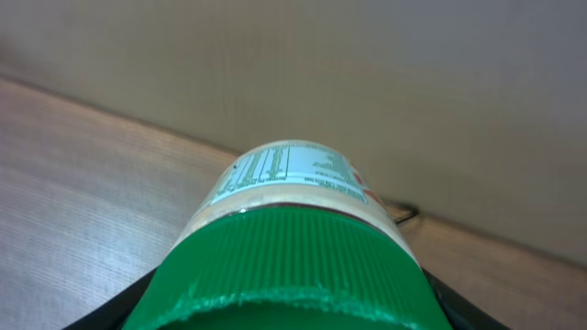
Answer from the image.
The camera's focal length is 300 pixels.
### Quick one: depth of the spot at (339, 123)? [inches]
Looks like 9.4 in.

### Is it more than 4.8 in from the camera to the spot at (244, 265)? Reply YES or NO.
NO

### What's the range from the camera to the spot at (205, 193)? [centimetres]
Somewhere near 29.7 cm.

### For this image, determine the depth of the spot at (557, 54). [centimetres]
14.4 cm from the camera.

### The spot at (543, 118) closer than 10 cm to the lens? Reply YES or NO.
NO

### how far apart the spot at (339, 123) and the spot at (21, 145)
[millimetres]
Close to 348 mm.

